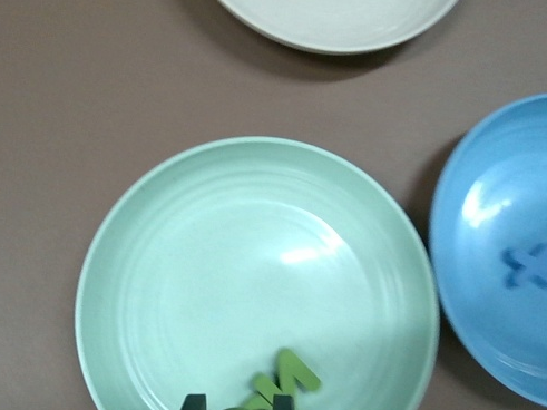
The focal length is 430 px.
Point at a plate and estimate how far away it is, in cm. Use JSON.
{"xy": [525, 212], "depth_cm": 28.4}
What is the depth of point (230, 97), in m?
0.27
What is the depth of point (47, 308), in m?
0.25
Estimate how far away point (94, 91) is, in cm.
26.1
